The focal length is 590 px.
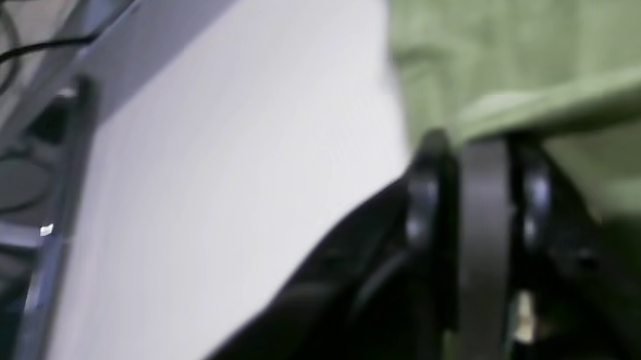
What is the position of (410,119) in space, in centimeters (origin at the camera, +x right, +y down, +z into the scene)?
(3.5, -2.3, 22.5)

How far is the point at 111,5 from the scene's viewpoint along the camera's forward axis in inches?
23.24

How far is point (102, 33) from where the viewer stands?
582 mm

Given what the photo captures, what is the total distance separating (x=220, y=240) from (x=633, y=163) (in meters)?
0.218

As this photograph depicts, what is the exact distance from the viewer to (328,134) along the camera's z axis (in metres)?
0.268

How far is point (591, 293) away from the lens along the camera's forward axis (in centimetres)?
7.1

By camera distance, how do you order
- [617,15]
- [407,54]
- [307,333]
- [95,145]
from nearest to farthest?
[307,333]
[617,15]
[407,54]
[95,145]

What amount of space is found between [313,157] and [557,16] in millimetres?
124

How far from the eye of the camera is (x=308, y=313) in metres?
0.076

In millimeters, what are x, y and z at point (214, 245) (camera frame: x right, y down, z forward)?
(-49, 33, 314)

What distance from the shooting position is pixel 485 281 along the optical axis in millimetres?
89

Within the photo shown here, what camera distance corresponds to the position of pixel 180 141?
1.272 ft

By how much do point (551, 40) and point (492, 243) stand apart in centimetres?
12.1

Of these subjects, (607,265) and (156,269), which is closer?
(607,265)

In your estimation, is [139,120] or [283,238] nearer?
[283,238]

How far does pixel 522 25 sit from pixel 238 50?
0.682 ft

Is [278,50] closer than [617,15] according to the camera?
No

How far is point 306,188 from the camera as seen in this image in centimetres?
26.8

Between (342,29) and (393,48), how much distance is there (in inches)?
2.00

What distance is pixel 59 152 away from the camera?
0.504 meters

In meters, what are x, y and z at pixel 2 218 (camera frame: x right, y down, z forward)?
(-0.248, 0.033, 0.556)

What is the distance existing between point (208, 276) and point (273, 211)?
0.053 metres

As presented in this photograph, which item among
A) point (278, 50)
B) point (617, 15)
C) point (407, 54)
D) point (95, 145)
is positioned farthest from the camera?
point (95, 145)
